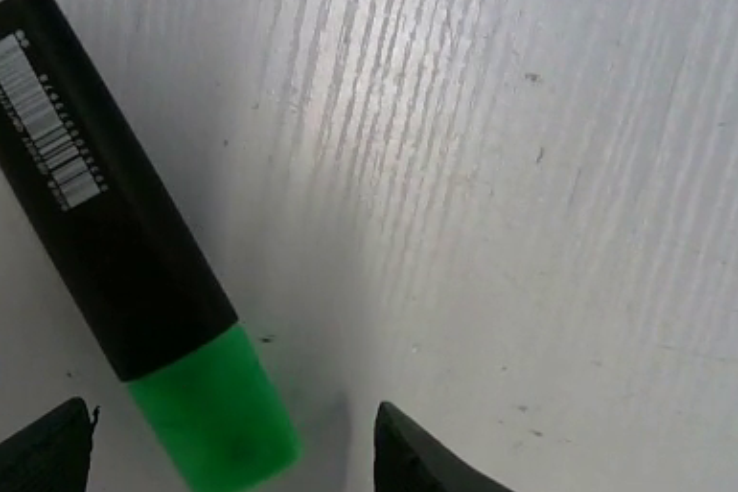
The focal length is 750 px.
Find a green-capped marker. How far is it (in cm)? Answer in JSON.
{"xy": [125, 251], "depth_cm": 14.3}
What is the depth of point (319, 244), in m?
0.157
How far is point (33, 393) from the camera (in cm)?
16.5
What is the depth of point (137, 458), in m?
0.169
